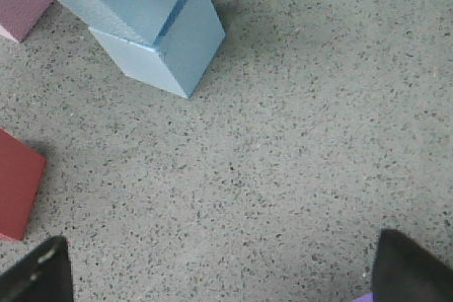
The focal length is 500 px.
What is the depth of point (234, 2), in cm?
39.2
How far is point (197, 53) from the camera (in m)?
0.352
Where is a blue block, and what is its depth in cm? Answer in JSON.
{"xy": [171, 65], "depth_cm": 33.0}
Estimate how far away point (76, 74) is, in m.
0.401
